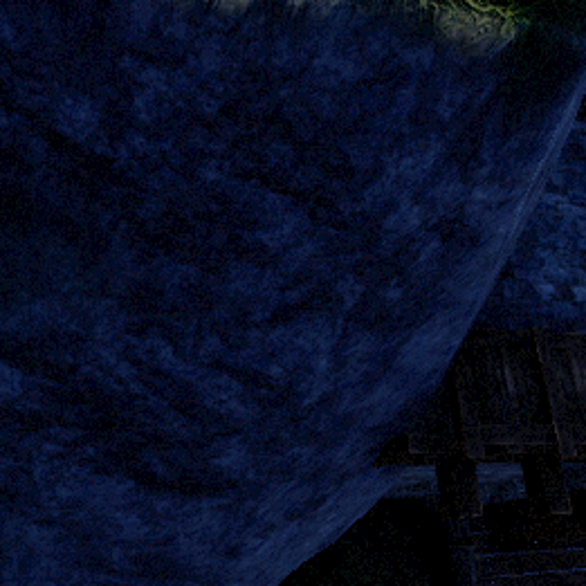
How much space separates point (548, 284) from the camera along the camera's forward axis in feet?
23.9

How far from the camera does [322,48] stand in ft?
9.32

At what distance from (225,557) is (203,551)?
322 mm

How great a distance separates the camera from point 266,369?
175 inches

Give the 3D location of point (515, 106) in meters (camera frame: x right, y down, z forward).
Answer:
(1.09, -0.92, 3.43)

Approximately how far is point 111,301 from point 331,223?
4.03 feet

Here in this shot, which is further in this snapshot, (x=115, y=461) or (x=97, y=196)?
(x=115, y=461)

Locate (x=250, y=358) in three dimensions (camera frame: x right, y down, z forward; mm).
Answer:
(-254, 351, 4334)

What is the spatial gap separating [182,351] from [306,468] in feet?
6.75

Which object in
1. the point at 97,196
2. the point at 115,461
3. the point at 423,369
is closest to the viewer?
the point at 97,196

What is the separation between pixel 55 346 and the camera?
3995mm

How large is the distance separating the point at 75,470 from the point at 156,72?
2.94 meters

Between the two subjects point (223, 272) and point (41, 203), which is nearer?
point (41, 203)

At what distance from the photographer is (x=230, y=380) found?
14.6 feet

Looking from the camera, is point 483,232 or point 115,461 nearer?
point 483,232

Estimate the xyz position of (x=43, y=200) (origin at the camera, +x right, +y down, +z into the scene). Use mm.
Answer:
(-1214, -458, 3458)

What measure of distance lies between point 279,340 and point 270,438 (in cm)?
106

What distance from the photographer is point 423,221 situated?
12.5ft

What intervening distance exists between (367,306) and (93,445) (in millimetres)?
1941

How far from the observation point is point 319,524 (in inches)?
288

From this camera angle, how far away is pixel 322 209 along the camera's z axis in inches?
140

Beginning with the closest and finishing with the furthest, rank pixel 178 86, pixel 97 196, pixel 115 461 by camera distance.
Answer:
pixel 178 86
pixel 97 196
pixel 115 461

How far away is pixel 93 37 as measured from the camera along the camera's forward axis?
2.79m
